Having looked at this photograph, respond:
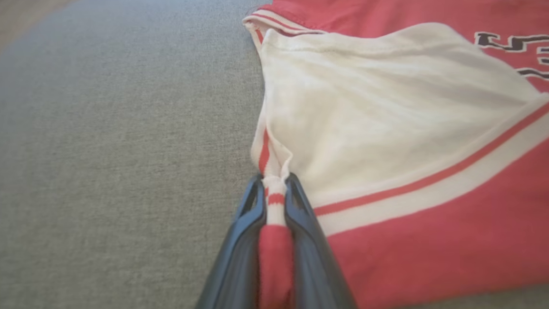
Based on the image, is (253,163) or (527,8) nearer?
(253,163)

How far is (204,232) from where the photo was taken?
3.88 inches

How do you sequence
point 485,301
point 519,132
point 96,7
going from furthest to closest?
point 96,7
point 519,132
point 485,301

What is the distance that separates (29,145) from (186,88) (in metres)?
0.10

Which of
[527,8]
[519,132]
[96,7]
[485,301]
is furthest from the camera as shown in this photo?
[96,7]

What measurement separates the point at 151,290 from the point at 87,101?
0.13m

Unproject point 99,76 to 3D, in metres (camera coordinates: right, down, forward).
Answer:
(-0.121, -0.054, 0.162)

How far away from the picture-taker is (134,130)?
130 millimetres

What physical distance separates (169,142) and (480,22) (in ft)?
0.76

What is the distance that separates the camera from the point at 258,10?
0.17 meters

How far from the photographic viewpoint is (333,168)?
0.10 m

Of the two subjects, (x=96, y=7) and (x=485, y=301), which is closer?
(x=485, y=301)

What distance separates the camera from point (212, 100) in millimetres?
140

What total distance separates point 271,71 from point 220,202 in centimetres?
7.6

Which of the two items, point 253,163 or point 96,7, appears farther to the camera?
point 96,7

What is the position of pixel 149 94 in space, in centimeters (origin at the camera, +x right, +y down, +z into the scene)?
(-7.7, -3.7, 14.6)

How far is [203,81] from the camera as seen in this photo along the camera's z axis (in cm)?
15.0

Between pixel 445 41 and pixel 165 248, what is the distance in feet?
0.57

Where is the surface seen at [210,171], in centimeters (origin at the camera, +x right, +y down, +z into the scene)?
(-3.1, 0.8, 11.4)

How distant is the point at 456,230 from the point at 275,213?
6.7cm

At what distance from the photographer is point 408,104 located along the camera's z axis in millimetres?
116

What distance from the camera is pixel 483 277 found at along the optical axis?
3.02 inches

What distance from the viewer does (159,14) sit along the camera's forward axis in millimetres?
213
